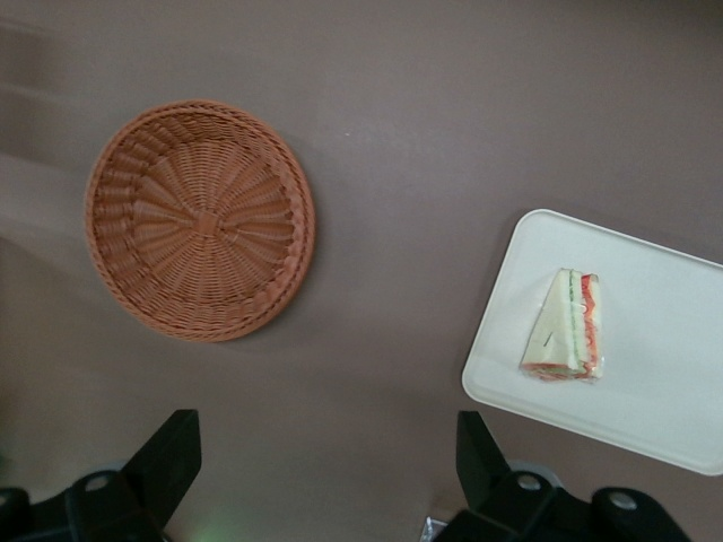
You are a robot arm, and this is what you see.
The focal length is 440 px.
**To get the sandwich over to the reddish-brown wicker basket located at <200, 220>, would it have to go right or left in the image?**
left

**Which way along the image's horizontal axis does the cream tray located at <662, 401> need to go to meet the reddish-brown wicker basket located at <200, 220>? Reply with left or right.**
left

**Starting at the reddish-brown wicker basket located at <200, 220> in the picture, would you move down or up to reach the sandwich?**
down

**Would you say the reddish-brown wicker basket located at <200, 220> is narrower than 20cm? Write 1 for yes and 0 for no.**
0

**Should the reddish-brown wicker basket located at <200, 220> go down or up in the frame in order to reach the cream tray located at <662, 401>?**
down

